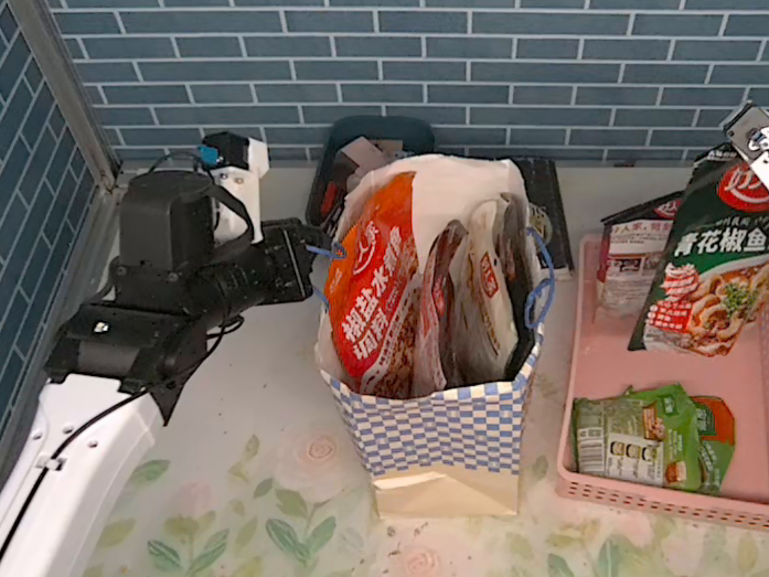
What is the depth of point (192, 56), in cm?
113.1
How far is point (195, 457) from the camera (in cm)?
93.3
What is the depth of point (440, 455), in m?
0.80
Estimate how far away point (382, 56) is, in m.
1.13
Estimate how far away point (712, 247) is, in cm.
78.1
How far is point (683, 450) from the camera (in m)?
0.89
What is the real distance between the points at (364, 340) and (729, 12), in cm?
65.2
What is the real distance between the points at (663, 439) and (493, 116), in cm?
53.5
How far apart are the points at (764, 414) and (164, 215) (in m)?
0.75
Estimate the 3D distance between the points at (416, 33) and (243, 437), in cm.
56.6
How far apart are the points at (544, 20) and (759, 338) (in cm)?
49.9
